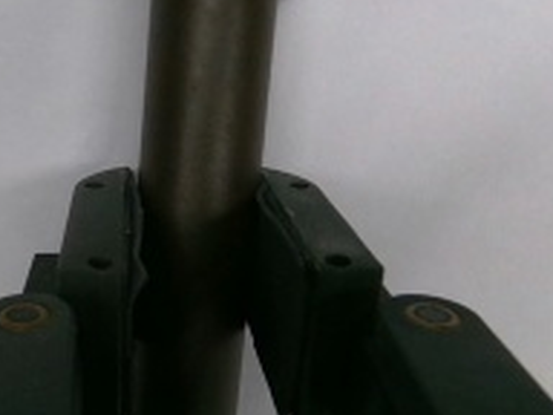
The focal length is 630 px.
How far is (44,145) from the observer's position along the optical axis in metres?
0.10

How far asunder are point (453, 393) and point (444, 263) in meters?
0.06

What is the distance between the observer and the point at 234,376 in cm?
9.3

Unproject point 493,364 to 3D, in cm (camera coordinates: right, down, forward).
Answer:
(2.1, 1.6, 6.7)

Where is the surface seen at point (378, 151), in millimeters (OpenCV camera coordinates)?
(17, -10, 114)

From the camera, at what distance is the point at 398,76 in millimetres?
113

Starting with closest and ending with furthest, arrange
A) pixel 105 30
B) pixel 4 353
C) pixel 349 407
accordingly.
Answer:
pixel 4 353 → pixel 349 407 → pixel 105 30

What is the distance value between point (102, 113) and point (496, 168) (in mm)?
69

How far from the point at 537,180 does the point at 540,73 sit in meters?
0.02

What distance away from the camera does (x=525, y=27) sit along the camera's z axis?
0.379 ft

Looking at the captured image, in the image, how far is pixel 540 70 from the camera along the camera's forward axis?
0.386 feet

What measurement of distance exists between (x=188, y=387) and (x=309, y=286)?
2.7 cm

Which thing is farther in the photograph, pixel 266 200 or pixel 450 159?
pixel 450 159

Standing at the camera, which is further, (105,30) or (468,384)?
(105,30)

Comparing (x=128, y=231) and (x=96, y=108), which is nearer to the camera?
(x=128, y=231)

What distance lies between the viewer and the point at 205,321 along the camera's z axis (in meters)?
0.09

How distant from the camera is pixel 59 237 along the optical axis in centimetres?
10.5

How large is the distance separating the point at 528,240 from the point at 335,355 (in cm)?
6.1

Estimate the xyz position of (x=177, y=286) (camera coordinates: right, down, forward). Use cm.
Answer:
(-1.4, 1.1, 8.6)

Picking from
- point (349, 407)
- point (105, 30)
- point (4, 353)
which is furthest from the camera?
point (105, 30)

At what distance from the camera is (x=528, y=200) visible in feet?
0.40

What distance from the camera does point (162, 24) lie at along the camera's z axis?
0.275 feet

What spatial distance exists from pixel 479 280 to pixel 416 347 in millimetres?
58
